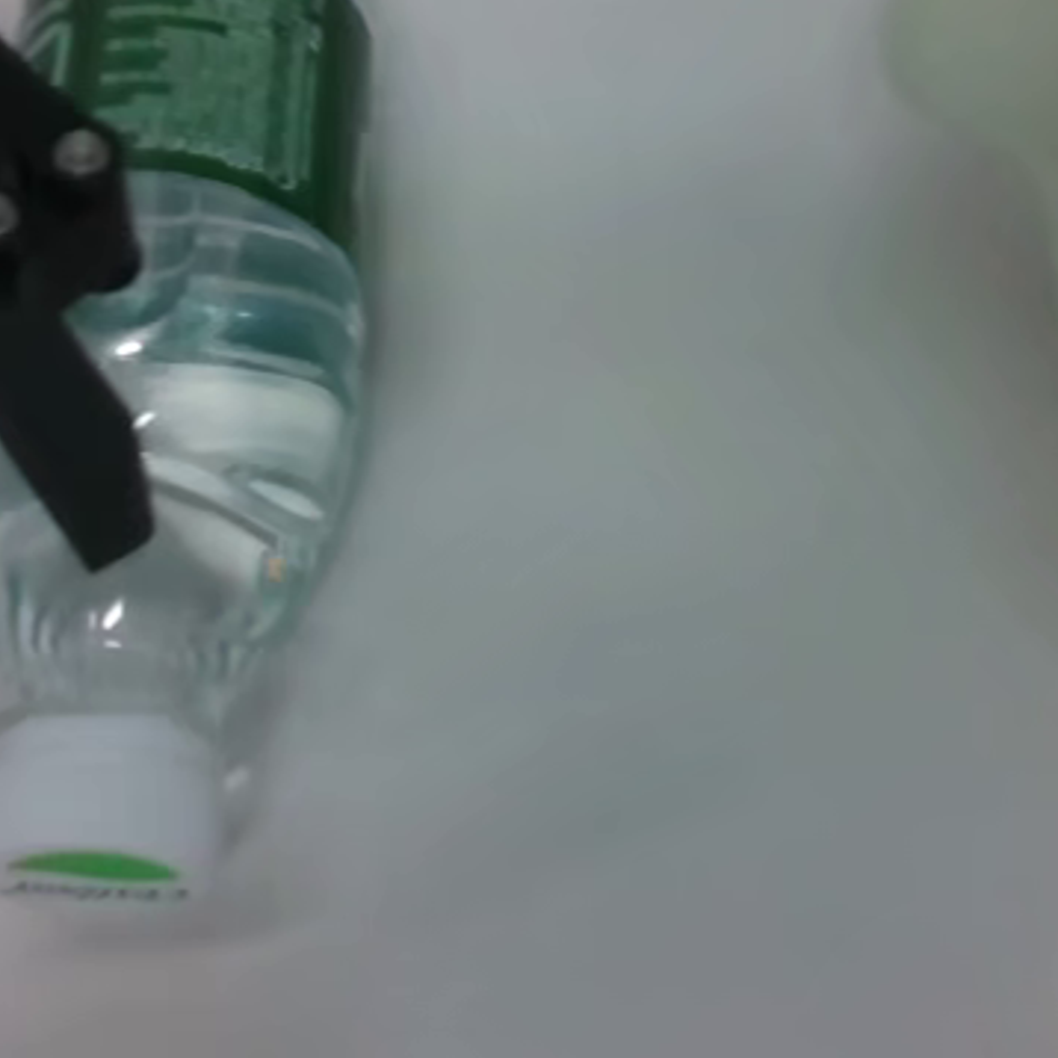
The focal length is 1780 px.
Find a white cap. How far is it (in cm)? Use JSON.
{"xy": [96, 817], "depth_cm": 22.4}
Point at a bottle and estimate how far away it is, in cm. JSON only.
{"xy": [196, 255], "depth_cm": 25.4}
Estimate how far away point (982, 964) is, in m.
0.245
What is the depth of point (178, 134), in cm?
26.1
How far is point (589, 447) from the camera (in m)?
0.296
